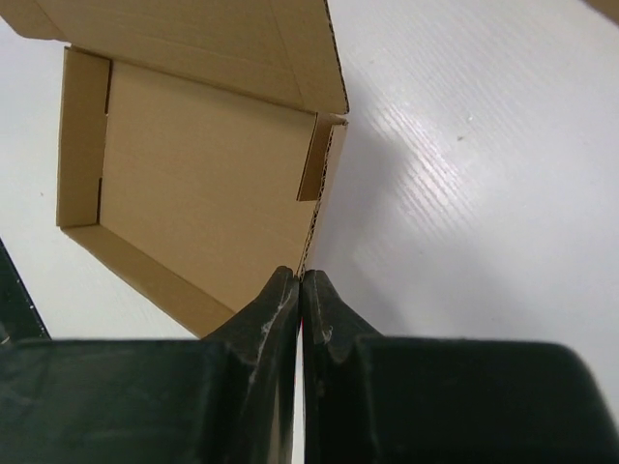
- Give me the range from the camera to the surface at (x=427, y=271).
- 24.4 centimetres
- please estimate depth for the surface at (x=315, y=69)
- 14.8 centimetres
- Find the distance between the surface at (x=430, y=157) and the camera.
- 24.5 centimetres
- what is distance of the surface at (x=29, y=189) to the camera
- 36.3 centimetres
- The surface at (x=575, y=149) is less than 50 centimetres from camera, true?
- yes
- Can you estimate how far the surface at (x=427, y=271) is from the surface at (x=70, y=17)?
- 25.9 centimetres
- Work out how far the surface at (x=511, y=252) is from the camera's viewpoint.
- 22.9 centimetres
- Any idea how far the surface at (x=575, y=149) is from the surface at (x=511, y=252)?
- 7.0 centimetres
